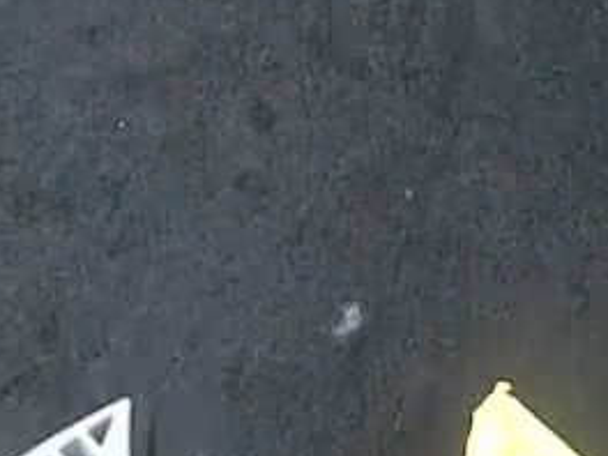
[request] What depth does the camera see pixel (270, 143) at?
[reply] 20.4 centimeters
[request] From where this photo was taken, how far away is pixel (1, 33)?
[reply] 20.7 centimeters
[request] From the camera, how far is pixel (510, 266)?
[reply] 20.0 centimeters
[request] Find the real distance, not the image one, between pixel (270, 143) and pixel (510, 266).
[reply] 5.1 centimeters
